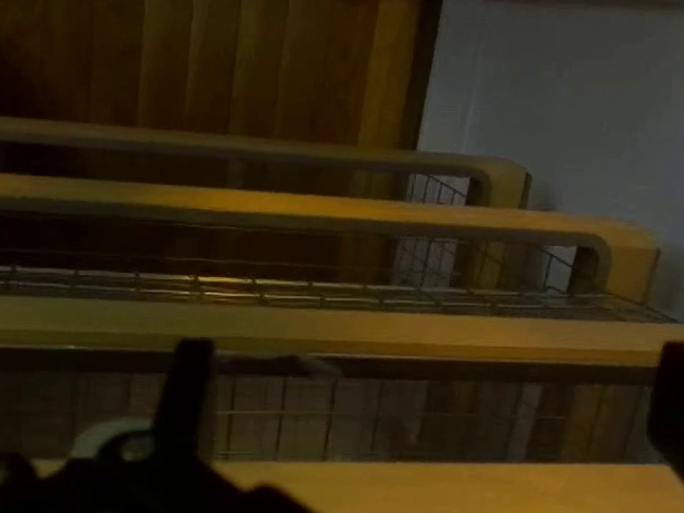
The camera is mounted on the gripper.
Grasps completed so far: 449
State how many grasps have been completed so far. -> 449 grasps
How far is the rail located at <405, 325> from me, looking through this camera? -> 363 mm
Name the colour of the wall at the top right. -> Grey
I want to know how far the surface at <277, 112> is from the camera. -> 1299 mm
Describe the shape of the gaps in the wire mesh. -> Rectangular
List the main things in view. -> Wooden rails, wire mesh, a wall, brown vertical panels, dark gripper parts
